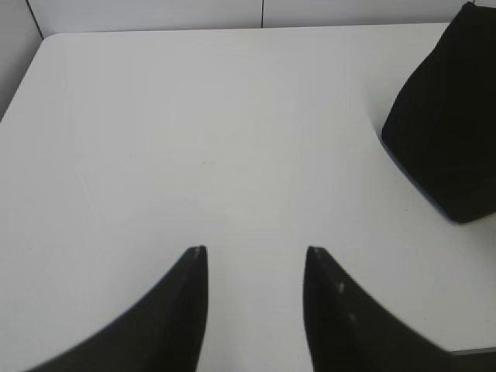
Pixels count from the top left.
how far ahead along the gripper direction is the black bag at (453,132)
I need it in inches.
10.2 in ahead.
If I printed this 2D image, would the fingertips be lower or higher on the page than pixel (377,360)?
In the 2D image, the fingertips appear higher than pixel (377,360).
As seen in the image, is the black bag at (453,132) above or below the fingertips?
In the image, the black bag at (453,132) is above the fingertips.
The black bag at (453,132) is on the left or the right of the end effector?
Easy: right.
